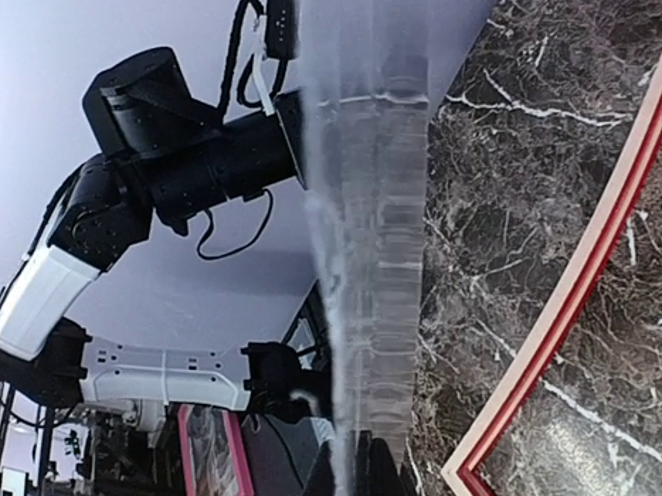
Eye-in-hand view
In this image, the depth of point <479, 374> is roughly 45 centimetres.
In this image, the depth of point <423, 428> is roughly 49 centimetres.
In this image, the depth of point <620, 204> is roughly 35 centimetres.
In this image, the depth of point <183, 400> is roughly 52 centimetres.
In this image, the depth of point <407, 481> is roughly 49 centimetres.
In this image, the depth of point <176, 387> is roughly 51 centimetres.
